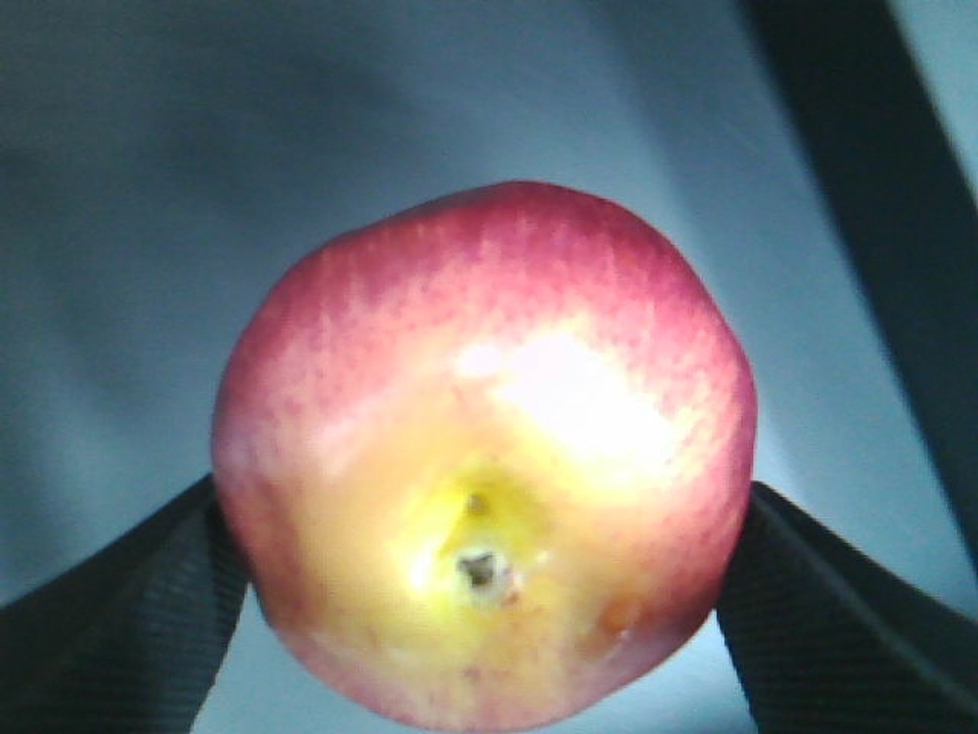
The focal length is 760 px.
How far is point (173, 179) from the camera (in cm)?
25.9
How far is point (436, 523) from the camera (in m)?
0.089
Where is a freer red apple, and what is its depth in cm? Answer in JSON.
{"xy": [486, 405], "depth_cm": 8.5}
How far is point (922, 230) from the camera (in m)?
0.225
